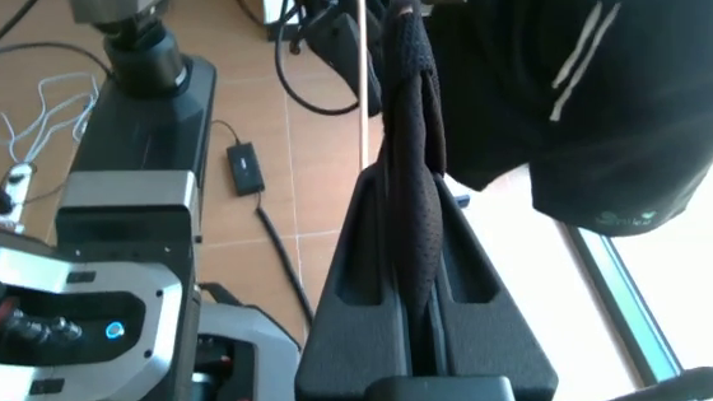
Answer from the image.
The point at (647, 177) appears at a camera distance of 23.6 in.
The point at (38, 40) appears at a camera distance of 75.4 in.
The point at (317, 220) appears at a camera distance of 56.4 in.
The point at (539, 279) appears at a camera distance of 51.8 in.
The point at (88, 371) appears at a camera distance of 15.1 in.
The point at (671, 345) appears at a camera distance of 47.2 in.
